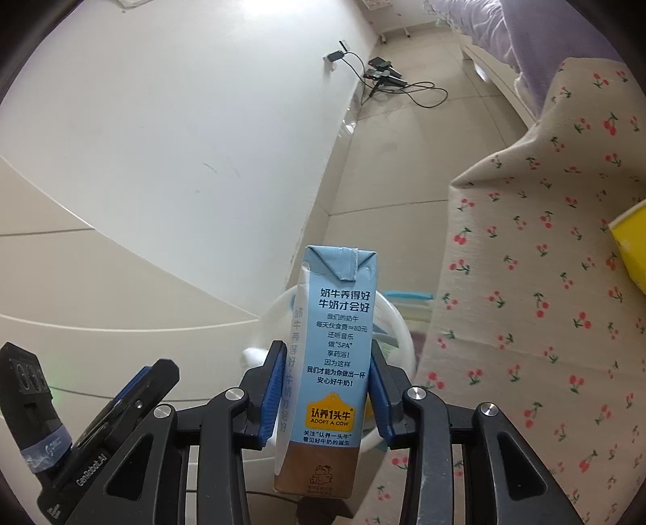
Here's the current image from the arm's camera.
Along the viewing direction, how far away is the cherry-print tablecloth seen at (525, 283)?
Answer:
5.6 inches
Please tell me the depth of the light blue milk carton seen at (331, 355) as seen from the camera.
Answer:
3.8 inches
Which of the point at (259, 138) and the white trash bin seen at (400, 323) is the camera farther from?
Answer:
The point at (259, 138)
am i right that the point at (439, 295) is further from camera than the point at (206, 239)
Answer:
No
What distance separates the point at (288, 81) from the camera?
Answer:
23.5 inches
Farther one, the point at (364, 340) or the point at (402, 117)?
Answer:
The point at (402, 117)
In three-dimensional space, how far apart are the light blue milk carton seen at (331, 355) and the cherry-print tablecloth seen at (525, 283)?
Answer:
6.2 inches
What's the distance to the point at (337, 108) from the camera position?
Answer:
32.9 inches
